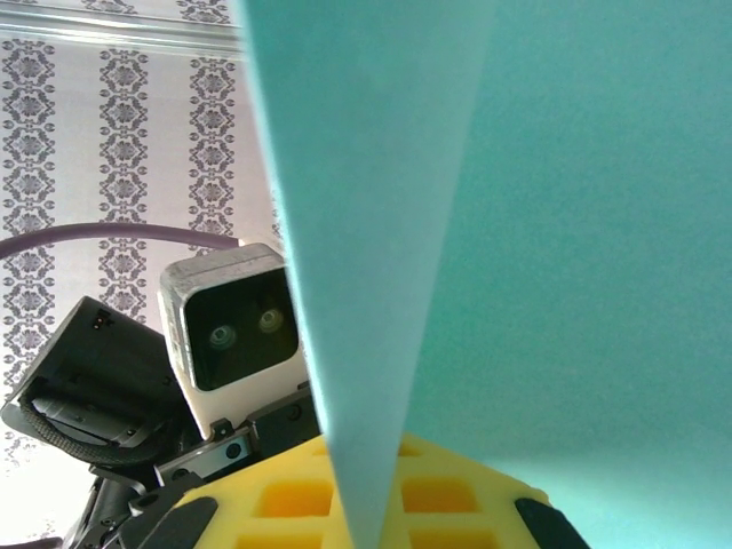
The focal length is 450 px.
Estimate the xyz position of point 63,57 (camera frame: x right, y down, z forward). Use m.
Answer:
(-0.465, -0.341, 0.684)

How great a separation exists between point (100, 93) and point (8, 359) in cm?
42.5

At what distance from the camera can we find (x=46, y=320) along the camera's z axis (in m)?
0.661

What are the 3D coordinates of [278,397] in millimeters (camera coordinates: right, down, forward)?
(-36, 48, 182)

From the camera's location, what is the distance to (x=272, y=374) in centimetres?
17.4

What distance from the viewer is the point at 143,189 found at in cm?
71.6

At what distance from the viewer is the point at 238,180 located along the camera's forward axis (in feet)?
2.446

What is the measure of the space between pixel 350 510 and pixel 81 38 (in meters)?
0.851

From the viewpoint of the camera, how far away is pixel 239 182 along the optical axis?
746mm

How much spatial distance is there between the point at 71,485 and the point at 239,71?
2.285 ft

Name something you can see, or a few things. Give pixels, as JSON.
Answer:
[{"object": "purple cable", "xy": [94, 231]}]

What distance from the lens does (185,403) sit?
219 mm

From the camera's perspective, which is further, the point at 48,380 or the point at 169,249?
the point at 169,249

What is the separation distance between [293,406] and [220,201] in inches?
24.79

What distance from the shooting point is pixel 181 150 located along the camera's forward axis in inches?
28.59

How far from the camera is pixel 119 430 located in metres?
0.208

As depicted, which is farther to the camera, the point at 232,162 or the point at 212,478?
the point at 232,162
